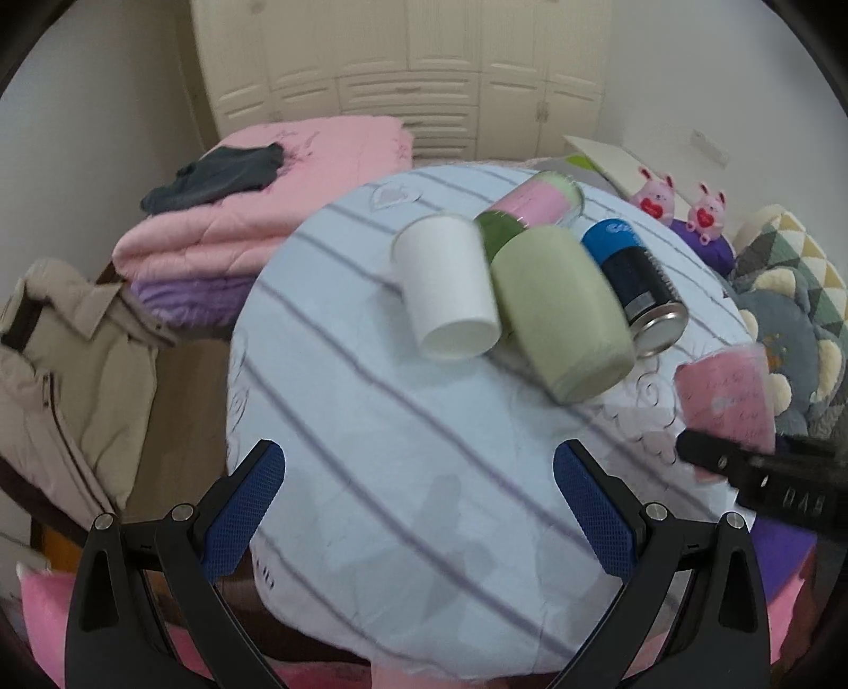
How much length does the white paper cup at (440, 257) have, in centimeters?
around 10.2 centimeters

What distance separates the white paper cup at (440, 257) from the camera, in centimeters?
around 20.6 centimeters

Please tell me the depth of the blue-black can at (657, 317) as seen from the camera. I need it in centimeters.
around 18.4 centimeters

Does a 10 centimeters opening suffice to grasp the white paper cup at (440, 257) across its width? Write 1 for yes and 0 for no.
1

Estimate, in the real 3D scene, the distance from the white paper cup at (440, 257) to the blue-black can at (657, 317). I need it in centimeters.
around 16.1 centimeters

